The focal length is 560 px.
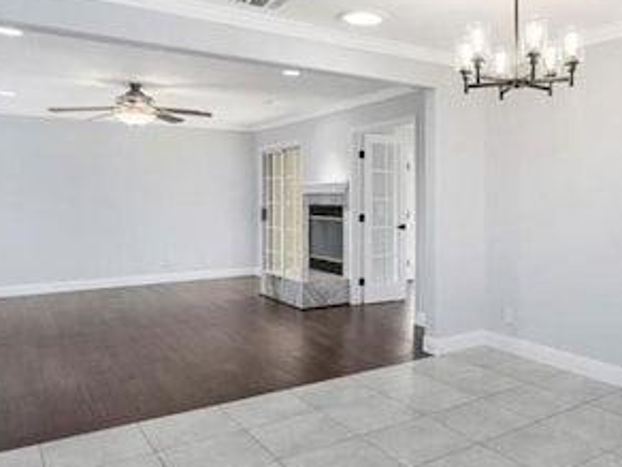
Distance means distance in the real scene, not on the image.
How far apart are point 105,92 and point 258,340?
3.65 m

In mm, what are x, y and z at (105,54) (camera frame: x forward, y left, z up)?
(5080, 1693, 1559)

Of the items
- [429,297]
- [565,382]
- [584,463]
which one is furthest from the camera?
[429,297]

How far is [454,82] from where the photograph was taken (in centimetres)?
464

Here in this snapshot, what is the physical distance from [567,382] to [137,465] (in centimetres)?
280

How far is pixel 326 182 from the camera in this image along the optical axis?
306 inches

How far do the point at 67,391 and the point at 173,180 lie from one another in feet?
17.9

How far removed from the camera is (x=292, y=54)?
3988mm

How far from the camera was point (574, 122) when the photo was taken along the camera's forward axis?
395 cm

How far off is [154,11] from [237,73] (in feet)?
7.27

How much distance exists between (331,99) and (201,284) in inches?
150

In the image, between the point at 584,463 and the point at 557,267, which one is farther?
the point at 557,267

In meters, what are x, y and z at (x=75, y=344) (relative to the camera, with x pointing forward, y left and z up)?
(5.89, 2.12, -1.00)

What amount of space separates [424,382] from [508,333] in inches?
42.0

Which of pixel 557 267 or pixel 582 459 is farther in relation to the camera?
pixel 557 267

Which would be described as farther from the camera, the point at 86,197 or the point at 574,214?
the point at 86,197

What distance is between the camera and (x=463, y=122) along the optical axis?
186 inches

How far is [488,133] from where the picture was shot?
477cm

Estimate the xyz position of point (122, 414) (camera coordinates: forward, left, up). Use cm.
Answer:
(398, 114, -113)

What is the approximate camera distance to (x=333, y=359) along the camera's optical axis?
488 centimetres

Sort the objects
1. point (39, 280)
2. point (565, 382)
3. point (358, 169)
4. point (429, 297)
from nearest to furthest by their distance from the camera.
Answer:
point (565, 382)
point (429, 297)
point (358, 169)
point (39, 280)

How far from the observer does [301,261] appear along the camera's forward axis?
27.3ft

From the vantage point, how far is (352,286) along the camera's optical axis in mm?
7297
